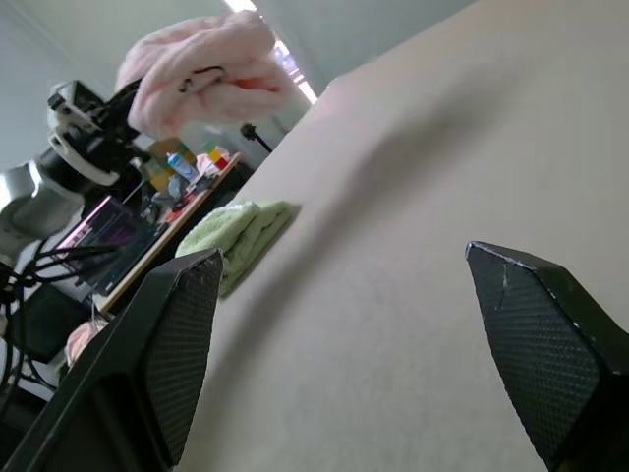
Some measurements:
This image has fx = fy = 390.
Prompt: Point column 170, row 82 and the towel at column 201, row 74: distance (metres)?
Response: Roughly 0.03m

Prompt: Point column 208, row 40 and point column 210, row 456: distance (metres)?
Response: Roughly 0.35m

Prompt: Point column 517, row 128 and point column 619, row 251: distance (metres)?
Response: Roughly 0.16m

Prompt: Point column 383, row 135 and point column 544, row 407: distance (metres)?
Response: Roughly 0.46m

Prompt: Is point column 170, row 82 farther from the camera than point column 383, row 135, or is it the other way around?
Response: Point column 383, row 135

